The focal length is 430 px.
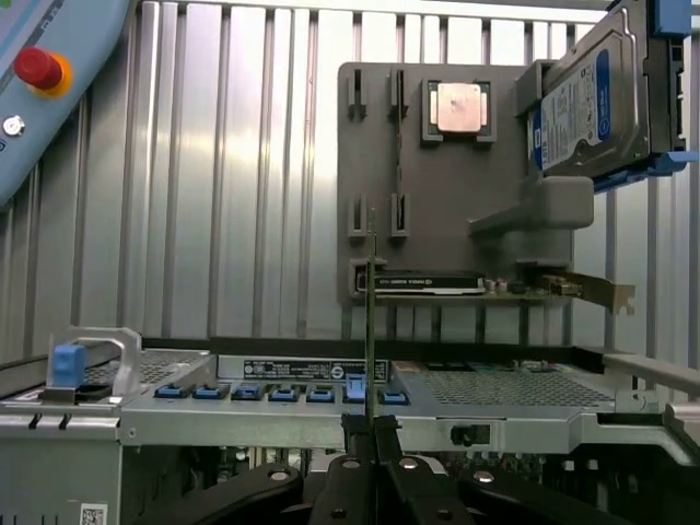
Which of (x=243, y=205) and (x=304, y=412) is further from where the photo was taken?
(x=243, y=205)

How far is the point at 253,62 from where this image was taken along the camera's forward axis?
38.7 cm

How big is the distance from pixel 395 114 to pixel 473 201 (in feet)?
0.340

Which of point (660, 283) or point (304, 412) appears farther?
point (660, 283)

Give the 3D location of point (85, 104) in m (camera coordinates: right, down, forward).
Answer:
(-0.235, -0.146, 0.380)

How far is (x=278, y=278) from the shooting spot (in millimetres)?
380

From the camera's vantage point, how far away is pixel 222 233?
14.98 inches

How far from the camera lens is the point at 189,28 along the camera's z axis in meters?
0.386

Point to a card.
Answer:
(438,284)

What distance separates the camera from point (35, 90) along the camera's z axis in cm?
34.0

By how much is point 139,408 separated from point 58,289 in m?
0.225

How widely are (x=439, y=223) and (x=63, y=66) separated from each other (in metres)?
0.332

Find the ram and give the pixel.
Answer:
(372, 307)

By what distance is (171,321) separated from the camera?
0.376 metres

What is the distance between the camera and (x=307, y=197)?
1.258 feet

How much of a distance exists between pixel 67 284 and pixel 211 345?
0.140 metres

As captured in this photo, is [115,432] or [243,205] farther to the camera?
[243,205]

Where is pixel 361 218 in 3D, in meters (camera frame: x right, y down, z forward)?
(0.010, -0.041, 0.359)

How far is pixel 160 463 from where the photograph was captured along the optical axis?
10.23 inches
